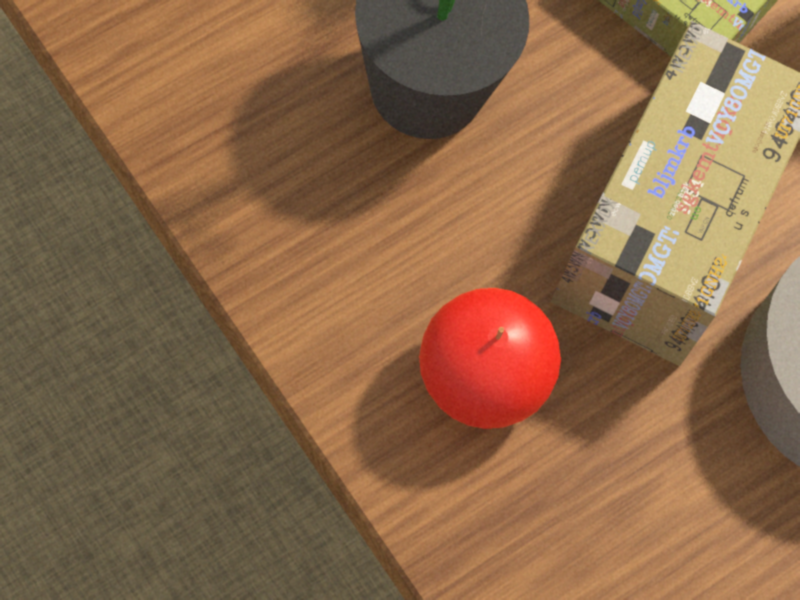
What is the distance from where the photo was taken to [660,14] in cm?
95.3

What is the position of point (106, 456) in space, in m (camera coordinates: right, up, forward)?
(-0.237, -0.126, 1.543)

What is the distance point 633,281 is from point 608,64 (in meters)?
0.158

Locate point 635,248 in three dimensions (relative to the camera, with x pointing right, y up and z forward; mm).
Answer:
(106, 23, 859)

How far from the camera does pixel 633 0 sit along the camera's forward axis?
96.1 centimetres

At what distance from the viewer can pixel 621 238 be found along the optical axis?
2.821 ft

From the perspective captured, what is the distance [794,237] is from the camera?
94.8 cm

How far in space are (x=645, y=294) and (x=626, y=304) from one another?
0.021 metres

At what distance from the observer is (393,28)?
0.886m

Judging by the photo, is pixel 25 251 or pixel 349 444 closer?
pixel 349 444

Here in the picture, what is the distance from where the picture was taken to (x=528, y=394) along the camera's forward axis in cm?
85.7

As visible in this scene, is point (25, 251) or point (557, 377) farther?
point (25, 251)

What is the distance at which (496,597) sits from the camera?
872 millimetres

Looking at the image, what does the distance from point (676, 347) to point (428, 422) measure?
12.2 cm

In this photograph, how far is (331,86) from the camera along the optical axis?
95.5cm

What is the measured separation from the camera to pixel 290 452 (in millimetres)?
1558

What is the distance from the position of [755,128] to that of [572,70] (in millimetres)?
120

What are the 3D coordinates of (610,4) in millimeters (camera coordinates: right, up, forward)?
(108, 151, 979)

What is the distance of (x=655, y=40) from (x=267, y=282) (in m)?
0.238

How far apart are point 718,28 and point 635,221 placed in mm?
138
